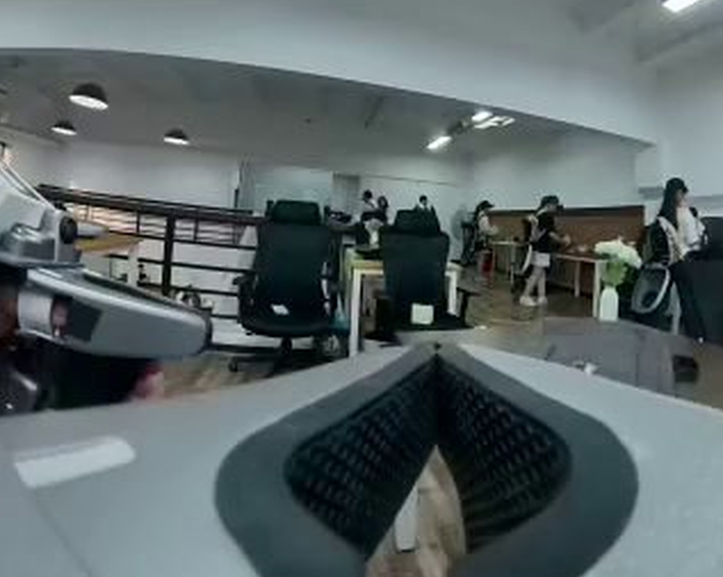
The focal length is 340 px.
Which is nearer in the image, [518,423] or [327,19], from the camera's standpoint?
[518,423]

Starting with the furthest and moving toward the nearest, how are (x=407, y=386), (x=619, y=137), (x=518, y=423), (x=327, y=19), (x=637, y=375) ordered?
(x=619, y=137)
(x=327, y=19)
(x=637, y=375)
(x=407, y=386)
(x=518, y=423)

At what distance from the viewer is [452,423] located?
107mm

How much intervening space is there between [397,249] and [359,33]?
164.3 centimetres

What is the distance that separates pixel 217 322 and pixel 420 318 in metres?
1.45

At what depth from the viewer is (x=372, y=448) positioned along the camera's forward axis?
87mm

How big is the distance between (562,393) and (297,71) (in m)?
2.61

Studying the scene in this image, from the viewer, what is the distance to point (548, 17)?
2172 millimetres

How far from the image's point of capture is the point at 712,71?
1750 mm

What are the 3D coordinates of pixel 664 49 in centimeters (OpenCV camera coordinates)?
(295.4, -216.7, 197.8)

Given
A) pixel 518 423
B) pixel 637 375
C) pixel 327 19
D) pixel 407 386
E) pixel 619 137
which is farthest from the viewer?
pixel 619 137

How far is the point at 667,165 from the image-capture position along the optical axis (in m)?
2.58

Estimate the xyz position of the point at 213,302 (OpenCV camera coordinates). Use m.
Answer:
(-1.119, 0.137, 2.694)

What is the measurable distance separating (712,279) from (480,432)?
1459 mm

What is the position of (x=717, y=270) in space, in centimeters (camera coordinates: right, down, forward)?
(129.0, 4.1, 89.6)

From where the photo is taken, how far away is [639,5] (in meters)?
1.66

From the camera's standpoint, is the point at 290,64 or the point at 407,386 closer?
the point at 407,386

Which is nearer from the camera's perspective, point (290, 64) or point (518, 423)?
point (518, 423)

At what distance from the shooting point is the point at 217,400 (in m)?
0.08

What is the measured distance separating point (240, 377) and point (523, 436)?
2.22 meters

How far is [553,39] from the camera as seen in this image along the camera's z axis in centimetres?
224.1

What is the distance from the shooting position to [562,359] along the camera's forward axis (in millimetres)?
614

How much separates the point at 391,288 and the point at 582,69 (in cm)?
272.8
